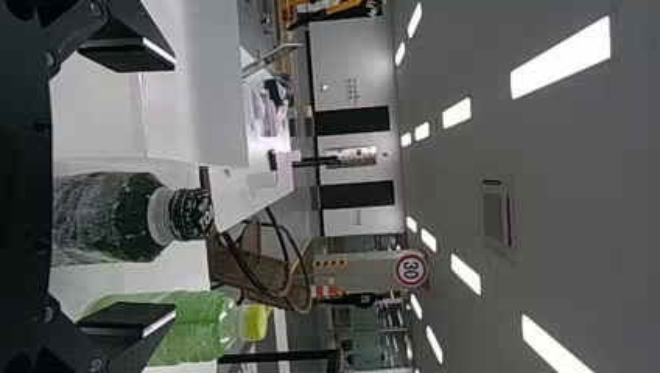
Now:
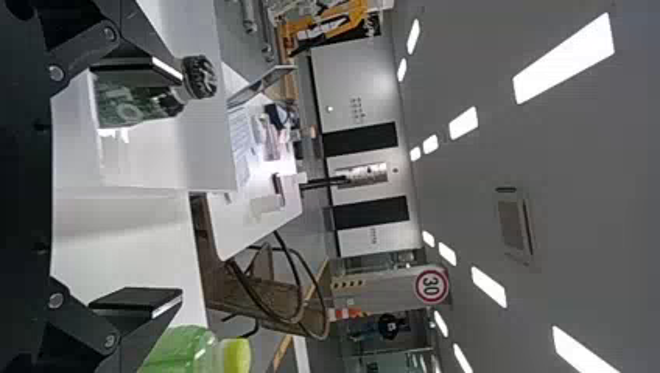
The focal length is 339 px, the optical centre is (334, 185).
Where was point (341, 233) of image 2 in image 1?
[326, 213]
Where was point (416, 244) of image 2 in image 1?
[399, 229]
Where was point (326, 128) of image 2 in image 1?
[319, 106]
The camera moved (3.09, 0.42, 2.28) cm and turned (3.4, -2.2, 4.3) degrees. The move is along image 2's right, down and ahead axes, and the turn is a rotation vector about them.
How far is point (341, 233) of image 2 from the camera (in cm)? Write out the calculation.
Same point in image 1: (326, 213)
Lens distortion: small
With the camera's turn undone = (326, 213) rotated by (-3.4, 2.2, -4.3) degrees = (342, 233)
Shift in x = 342 - 341 = 1 px, too small to triangulate
Depth by eye ≈ 733.7 cm
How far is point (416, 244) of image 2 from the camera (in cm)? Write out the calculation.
Same point in image 1: (399, 229)
Lens distortion: small
With the camera's turn undone = (399, 229) rotated by (-3.4, 2.2, -4.3) degrees = (417, 244)
Shift in x = 417 - 416 = 1 px, too small to triangulate
Depth by eye ≈ 755.8 cm
